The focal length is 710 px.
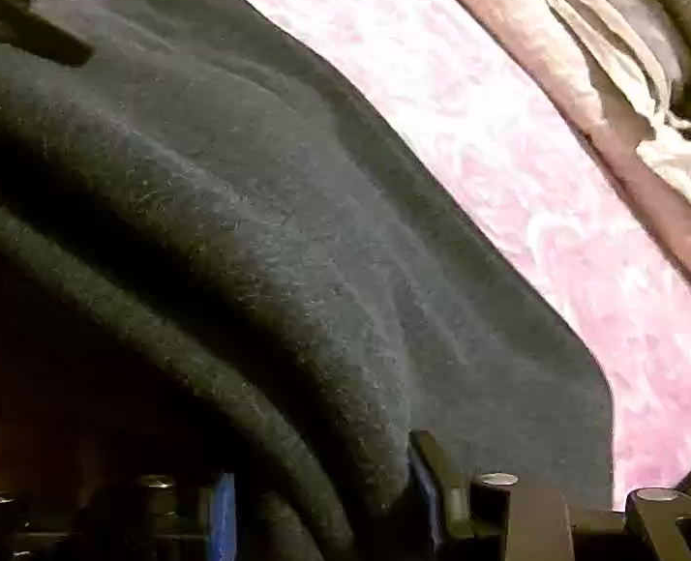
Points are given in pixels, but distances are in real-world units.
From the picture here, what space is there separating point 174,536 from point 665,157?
0.70m

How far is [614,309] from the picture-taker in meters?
0.53

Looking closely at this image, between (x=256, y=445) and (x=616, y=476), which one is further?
(x=616, y=476)

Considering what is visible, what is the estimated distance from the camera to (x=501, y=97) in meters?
0.65

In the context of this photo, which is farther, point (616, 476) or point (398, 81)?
point (398, 81)

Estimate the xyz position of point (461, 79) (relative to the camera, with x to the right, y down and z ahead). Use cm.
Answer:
(9.9, -17.1, 61.0)

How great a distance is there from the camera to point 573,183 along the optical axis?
2.078 ft

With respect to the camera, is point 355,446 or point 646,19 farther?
point 646,19

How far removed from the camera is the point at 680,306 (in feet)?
2.12

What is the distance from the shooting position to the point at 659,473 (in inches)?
16.45

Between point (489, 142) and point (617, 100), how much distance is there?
234mm

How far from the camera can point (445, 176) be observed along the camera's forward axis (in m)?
0.47

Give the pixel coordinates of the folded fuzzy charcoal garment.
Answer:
[173, 207]

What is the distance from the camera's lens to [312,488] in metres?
0.11

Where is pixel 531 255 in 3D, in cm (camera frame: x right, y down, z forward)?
(12.4, -1.6, 48.0)

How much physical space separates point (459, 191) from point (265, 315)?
14.70 inches

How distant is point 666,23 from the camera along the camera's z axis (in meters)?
0.71

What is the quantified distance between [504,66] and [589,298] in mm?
307
